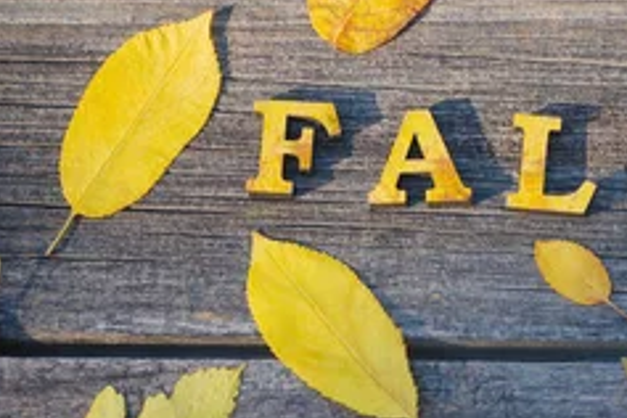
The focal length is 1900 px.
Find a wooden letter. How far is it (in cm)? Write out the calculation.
Pixel: (538, 173)
Endpoints: (522, 112), (556, 212)
Apparent span = sqrt((556 - 522)**2 + (212 - 112)**2) = 106 px
Actual span ~ 2.9 cm
Distance from the camera = focal length * actual span / apparent span = 1900 * 2.9 / 106 = 52.0 cm
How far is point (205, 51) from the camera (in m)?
0.529
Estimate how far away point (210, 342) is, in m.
0.516
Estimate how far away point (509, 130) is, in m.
0.528
